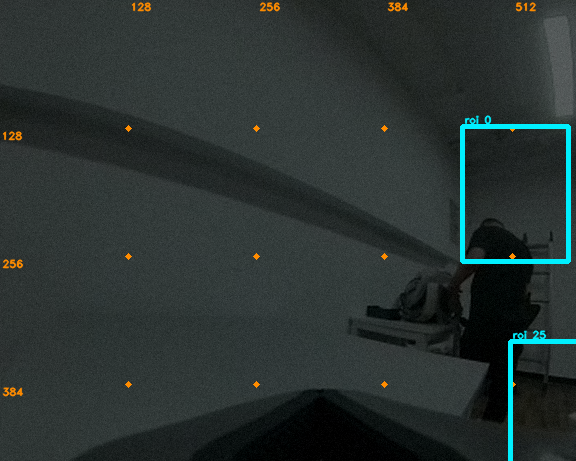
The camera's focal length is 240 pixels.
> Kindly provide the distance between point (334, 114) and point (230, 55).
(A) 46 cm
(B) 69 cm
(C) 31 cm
(B) 69 cm
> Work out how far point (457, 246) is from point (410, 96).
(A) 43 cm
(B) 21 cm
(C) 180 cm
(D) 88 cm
(C) 180 cm
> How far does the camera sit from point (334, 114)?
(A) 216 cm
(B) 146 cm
(B) 146 cm
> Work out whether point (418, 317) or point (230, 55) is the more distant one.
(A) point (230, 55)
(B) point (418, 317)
(B) point (418, 317)
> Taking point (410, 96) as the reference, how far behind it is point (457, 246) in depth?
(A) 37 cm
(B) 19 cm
(A) 37 cm
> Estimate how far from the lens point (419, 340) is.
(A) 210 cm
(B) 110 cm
(B) 110 cm
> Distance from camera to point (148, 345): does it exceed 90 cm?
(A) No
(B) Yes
(A) No
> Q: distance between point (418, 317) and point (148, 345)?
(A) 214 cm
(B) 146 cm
(B) 146 cm
